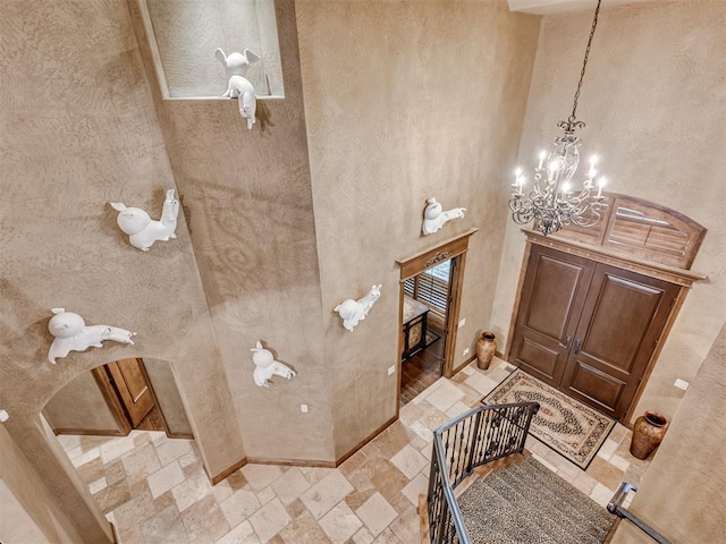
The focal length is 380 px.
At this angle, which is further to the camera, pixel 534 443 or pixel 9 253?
pixel 534 443

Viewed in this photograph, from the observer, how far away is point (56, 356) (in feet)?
10.3

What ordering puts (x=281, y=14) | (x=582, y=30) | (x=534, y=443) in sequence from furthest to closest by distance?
(x=534, y=443), (x=582, y=30), (x=281, y=14)

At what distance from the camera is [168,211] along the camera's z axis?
3150 millimetres

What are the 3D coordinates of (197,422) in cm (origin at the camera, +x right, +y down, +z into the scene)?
(-191, 174, 438)

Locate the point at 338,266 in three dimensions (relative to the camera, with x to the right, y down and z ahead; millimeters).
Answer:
(-243, -51, 3758)

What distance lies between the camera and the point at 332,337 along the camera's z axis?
4.07 metres

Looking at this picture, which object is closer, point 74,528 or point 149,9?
point 149,9

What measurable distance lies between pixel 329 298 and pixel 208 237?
1280mm

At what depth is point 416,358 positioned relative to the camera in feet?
23.1

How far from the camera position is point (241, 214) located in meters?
3.37

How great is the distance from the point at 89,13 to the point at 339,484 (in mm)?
5250

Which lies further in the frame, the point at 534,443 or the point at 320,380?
the point at 534,443

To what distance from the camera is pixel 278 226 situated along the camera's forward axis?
3.41 meters

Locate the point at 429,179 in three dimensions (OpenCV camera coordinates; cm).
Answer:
(76, -105, 430)

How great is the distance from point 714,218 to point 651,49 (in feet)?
6.36

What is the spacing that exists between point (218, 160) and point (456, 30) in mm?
2677

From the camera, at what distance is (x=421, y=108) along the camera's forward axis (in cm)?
382

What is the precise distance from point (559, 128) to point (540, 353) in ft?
11.5

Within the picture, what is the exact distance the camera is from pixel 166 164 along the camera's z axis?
3.15 meters

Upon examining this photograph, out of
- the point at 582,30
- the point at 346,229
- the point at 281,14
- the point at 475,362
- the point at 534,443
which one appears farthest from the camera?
the point at 475,362

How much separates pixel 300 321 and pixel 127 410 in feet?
11.9

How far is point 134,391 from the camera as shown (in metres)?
5.77
